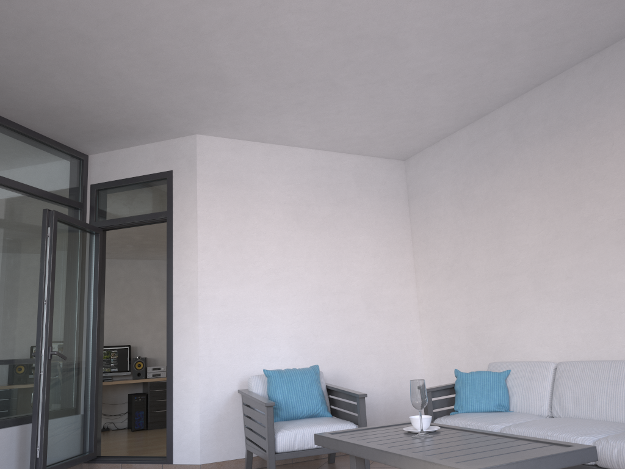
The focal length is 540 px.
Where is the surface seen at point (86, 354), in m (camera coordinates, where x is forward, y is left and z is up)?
(4.68, 1.95, -1.04)

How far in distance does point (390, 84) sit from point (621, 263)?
2.07 meters

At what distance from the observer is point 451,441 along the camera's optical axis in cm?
261

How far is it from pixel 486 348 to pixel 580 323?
0.98m

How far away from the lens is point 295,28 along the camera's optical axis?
3.37 meters

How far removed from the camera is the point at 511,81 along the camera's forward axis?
4.23 metres

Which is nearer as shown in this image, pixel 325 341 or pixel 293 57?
pixel 293 57

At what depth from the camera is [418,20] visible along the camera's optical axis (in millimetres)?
3363

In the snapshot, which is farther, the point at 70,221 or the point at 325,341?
the point at 325,341

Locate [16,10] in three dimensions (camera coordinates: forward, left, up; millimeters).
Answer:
(3057, 1670, 1263)

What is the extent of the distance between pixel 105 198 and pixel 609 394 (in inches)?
173

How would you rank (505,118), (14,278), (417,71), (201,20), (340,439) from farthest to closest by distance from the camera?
(505,118)
(14,278)
(417,71)
(201,20)
(340,439)

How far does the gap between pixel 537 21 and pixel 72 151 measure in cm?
404

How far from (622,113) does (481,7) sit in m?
1.29

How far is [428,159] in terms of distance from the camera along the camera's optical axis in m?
5.54

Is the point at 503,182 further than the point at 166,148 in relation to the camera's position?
No

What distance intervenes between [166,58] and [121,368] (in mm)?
6222

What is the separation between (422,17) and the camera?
3334 mm

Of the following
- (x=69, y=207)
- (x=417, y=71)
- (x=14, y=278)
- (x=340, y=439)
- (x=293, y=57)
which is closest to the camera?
(x=340, y=439)

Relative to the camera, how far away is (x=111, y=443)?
702 centimetres

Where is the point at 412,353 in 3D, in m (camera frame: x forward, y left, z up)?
(5.42, -1.00, -1.19)

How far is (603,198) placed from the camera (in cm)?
378

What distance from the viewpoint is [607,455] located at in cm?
280
